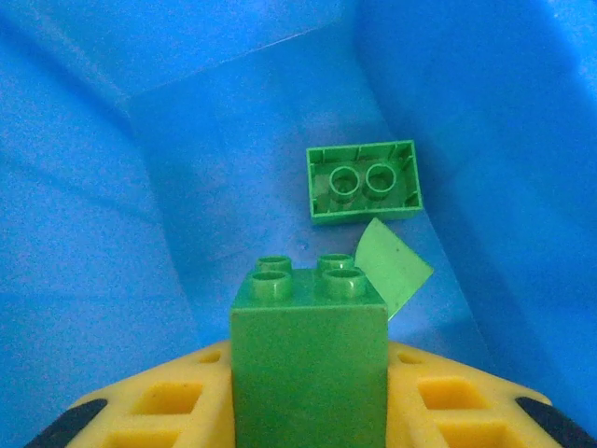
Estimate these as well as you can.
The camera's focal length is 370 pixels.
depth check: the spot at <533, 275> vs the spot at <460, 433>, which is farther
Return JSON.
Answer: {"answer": "spot at <533, 275>"}
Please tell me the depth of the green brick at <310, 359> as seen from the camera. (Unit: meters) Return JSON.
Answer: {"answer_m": 0.071}
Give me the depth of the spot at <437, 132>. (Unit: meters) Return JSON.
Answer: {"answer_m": 0.145}
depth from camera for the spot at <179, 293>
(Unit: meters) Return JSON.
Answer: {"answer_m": 0.172}
